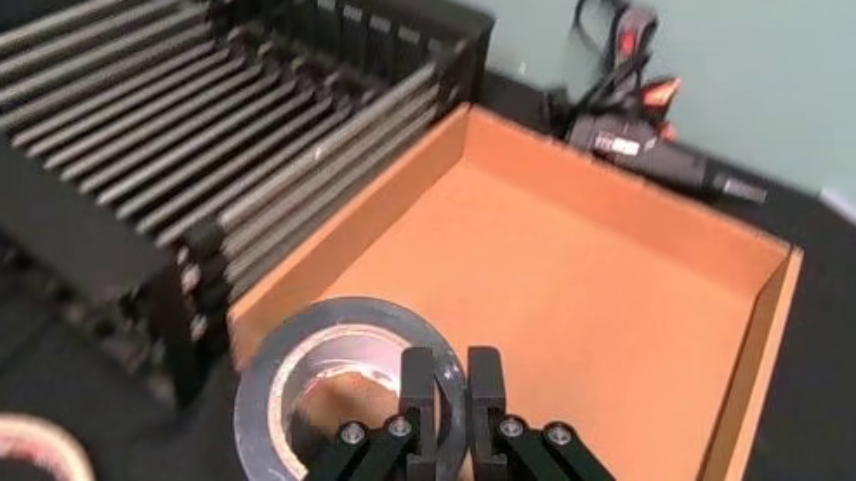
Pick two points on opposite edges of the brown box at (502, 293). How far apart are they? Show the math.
Real size ~ 20.3 cm
Endpoints: (325, 225), (762, 395)
Apparent size = sqrt((762 - 325)**2 + (395 - 225)**2) = 469 px
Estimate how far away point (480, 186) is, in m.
0.422
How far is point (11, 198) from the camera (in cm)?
26.0
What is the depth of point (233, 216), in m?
0.276
